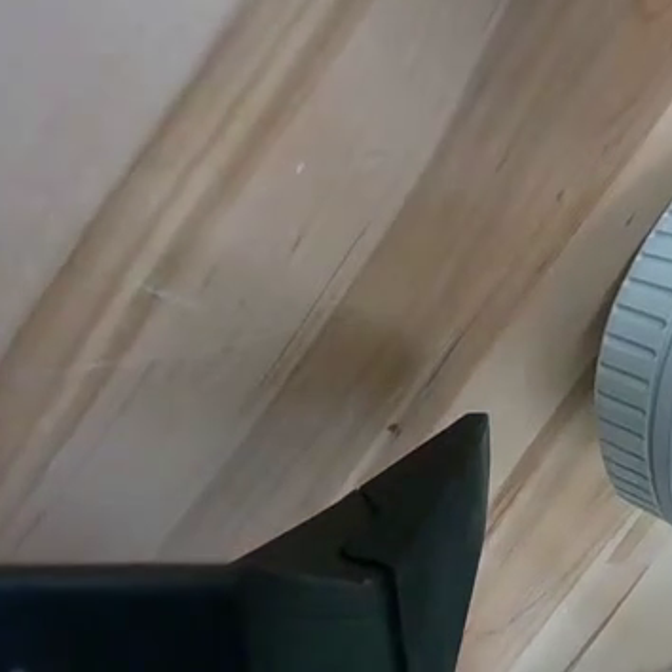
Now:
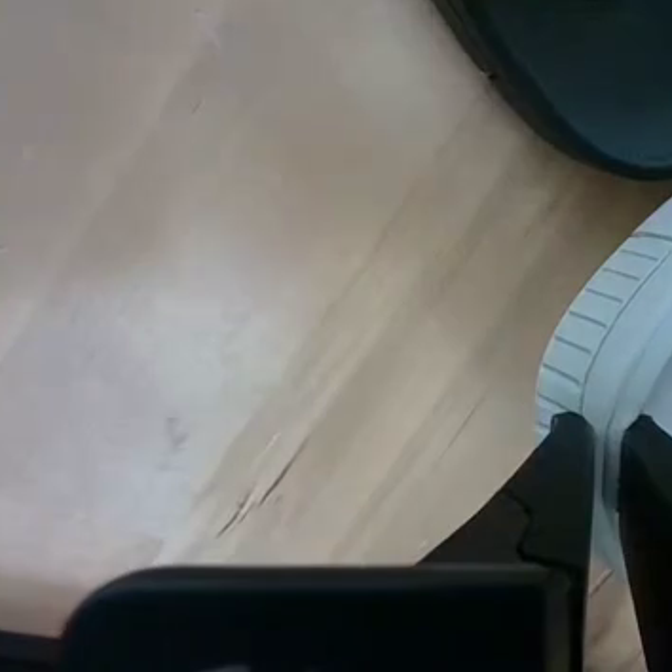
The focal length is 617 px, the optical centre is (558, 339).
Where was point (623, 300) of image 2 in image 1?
moved
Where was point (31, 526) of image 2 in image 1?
out of view
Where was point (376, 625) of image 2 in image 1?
on the gripper
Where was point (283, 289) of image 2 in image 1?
out of view
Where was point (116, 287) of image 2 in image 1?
out of view
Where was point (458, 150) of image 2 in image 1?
out of view
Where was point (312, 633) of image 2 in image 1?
on the gripper
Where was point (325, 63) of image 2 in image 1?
out of view
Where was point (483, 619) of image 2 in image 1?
on the gripper
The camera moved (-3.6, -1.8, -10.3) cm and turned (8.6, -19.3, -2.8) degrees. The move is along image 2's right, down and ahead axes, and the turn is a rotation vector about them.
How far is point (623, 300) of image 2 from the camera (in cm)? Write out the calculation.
Match in image 1: it moved, so can't triangulate
Depth by eye ~ 11.2 cm
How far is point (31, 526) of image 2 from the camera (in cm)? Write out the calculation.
Match in image 1: out of view, so can't triangulate
Depth by eye ~ 13.5 cm
